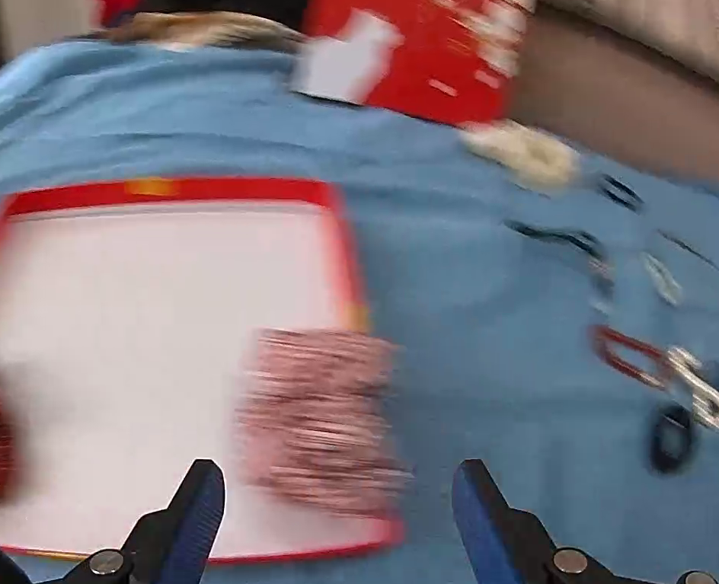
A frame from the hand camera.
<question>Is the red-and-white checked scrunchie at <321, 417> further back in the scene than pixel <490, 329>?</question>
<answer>no</answer>
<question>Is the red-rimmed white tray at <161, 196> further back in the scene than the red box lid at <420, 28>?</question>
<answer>no</answer>
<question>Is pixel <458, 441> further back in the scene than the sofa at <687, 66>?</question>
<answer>no</answer>
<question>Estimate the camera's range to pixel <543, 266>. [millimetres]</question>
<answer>around 359 mm</answer>
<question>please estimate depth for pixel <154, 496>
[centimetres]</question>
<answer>around 19.2 cm</answer>
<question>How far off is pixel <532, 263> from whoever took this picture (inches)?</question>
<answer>around 14.1 in</answer>
